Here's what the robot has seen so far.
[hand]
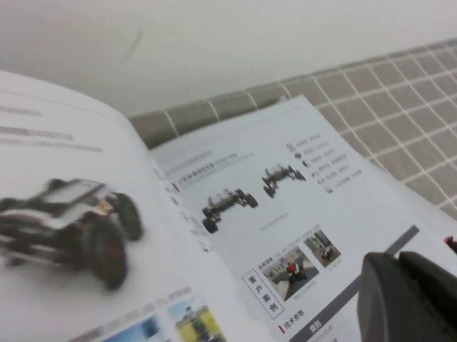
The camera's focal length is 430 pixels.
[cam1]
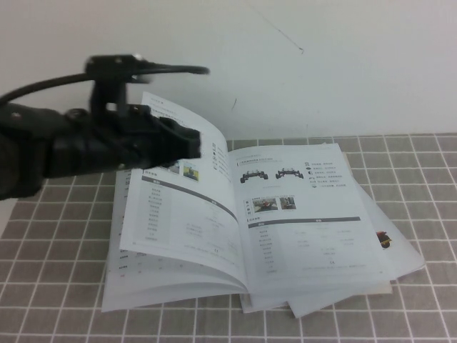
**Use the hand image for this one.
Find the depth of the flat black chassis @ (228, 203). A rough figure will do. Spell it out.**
Four hundred twenty-nine millimetres

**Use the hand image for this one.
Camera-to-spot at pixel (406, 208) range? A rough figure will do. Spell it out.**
Four hundred ninety-seven millimetres

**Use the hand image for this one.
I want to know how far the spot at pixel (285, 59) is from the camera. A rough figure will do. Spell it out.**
Five hundred forty-four millimetres

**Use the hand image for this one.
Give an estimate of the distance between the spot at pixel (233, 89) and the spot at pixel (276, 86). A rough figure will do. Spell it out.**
Sixty-nine millimetres

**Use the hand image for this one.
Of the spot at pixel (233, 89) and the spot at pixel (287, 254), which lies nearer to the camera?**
The spot at pixel (287, 254)

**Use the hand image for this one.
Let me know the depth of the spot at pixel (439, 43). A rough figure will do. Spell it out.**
Seven hundred eighty-six millimetres

